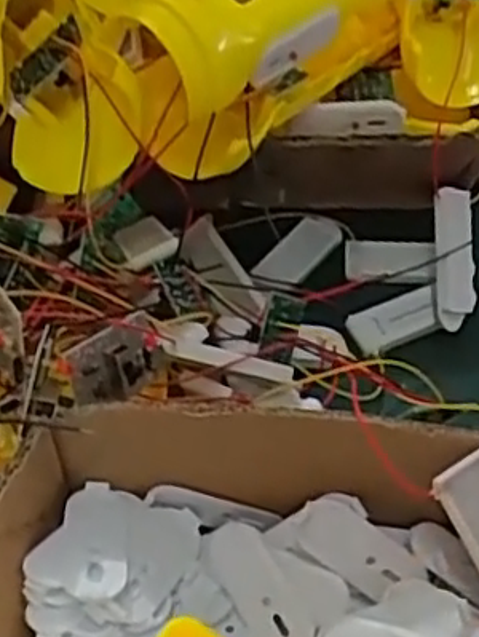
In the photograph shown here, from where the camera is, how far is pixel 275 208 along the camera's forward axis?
0.46 m

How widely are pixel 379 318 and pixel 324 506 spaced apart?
13.6cm

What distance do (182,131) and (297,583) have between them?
6.51 inches

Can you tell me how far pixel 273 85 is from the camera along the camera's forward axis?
1.222ft

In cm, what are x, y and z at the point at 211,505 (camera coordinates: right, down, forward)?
(-1.0, 6.5, 31.9)

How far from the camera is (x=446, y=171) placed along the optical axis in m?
0.43

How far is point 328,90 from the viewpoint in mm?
404

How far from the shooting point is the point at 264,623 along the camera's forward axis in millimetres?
298

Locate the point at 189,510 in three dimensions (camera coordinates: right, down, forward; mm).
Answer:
(-17, 66, 318)

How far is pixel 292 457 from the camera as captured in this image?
297 mm

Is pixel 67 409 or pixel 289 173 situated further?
pixel 289 173

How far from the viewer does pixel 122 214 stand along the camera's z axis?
436mm

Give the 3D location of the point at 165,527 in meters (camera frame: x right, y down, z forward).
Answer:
(-0.025, 0.071, 0.313)

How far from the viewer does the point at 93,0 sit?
38.6 centimetres

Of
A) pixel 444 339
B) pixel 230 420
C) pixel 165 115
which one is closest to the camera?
pixel 230 420

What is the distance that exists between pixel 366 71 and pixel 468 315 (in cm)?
11.3

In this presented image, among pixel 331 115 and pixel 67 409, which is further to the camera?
pixel 331 115

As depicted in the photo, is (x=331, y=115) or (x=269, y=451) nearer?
(x=269, y=451)

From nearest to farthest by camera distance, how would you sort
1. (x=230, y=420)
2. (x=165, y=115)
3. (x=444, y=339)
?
(x=230, y=420)
(x=165, y=115)
(x=444, y=339)

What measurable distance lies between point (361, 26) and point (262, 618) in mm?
269

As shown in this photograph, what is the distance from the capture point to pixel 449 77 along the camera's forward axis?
41.2 cm

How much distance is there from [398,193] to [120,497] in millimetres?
215

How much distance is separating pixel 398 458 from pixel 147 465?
82 millimetres
